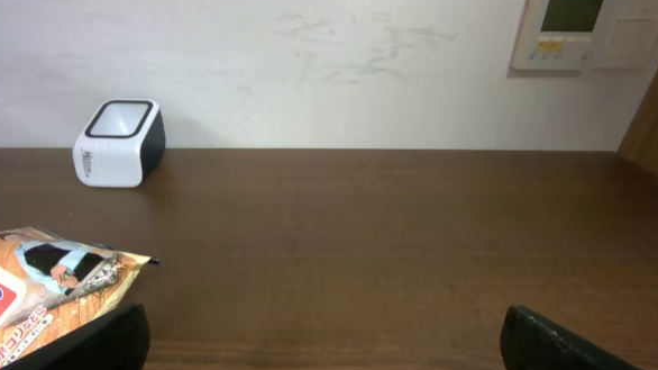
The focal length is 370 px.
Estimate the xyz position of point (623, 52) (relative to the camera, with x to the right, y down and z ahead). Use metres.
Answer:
(0.467, -0.210, 0.582)

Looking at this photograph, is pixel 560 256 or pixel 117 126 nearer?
pixel 560 256

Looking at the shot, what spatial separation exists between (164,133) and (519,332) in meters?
0.584

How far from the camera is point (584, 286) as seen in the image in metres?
0.356

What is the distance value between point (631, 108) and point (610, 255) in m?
0.376

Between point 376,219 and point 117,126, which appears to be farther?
point 117,126

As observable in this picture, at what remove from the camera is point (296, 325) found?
30.1 cm

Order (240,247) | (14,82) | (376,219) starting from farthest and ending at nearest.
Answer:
(14,82) → (376,219) → (240,247)

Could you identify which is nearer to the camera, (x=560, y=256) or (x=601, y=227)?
(x=560, y=256)

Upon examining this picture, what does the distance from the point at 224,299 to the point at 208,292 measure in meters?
0.018

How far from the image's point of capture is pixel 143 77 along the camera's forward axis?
561mm

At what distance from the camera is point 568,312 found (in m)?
0.326

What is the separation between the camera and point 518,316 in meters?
0.088

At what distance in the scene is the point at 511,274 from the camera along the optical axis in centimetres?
36.7

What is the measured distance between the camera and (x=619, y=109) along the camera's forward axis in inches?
24.77

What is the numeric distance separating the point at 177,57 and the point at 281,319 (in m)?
0.436

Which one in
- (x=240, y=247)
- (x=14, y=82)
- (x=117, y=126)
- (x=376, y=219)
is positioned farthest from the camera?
(x=14, y=82)

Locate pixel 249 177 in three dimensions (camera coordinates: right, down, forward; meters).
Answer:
(-0.115, -0.012, 0.530)

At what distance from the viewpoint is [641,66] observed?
23.46 inches

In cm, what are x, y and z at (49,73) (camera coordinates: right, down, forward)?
(-43.0, -17.2, 55.1)

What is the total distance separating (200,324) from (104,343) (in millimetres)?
244

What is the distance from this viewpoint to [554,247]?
410 mm

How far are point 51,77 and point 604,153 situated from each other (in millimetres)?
942
